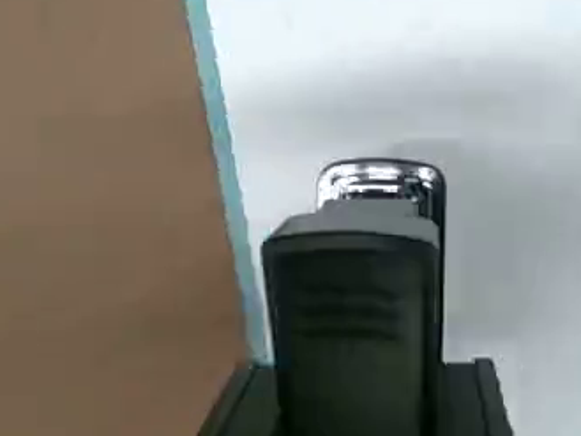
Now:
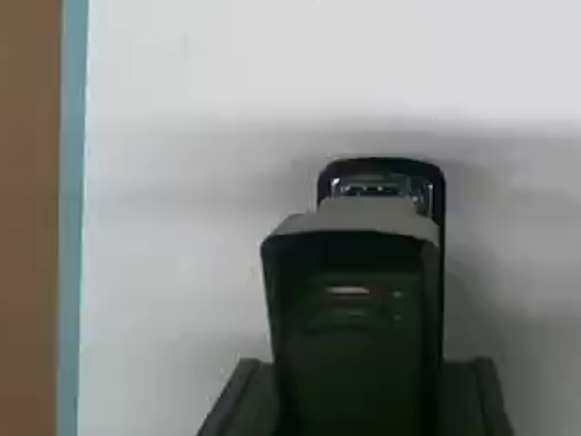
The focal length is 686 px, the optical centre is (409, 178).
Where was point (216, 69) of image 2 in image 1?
[314, 36]
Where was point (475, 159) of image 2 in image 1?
[518, 62]
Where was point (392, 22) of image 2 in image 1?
out of view
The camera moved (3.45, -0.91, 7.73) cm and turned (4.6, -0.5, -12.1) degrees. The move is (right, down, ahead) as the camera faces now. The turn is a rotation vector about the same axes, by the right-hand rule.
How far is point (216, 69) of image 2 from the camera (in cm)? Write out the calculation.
Same point in image 1: (314, 36)
Lens distortion: small
Corrected for the turn = (314, 36) rotated by (-4.6, 0.5, 12.1) degrees = (347, 77)
Parallax in x = 347 - 216 = 131 px
Pixels from centre = 347 - 409 = -62 px
Depth = (focal length * move right - pixels from centre * move ahead) / parallax = (686 * 3.45 - (-62) * 7.73) / 131 = (2366.7 - (-479.26)) / 131 = 2845.96 / 131 = 21.7 cm
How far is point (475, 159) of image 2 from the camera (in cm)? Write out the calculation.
Same point in image 1: (518, 62)
Lens distortion: small
Corrected for the turn = (518, 62) rotated by (-4.6, 0.5, 12.1) degrees = (539, 143)
Parallax in x = 539 - 475 = 64 px
Pixels from centre = 539 - 409 = 130 px
Depth = (focal length * move right - pixels from centre * move ahead) / parallax = (686 * 3.45 - 130 * 7.73) / 64 = (2366.7 - 1004.9) / 64 = 1361.8 / 64 = 21.3 cm
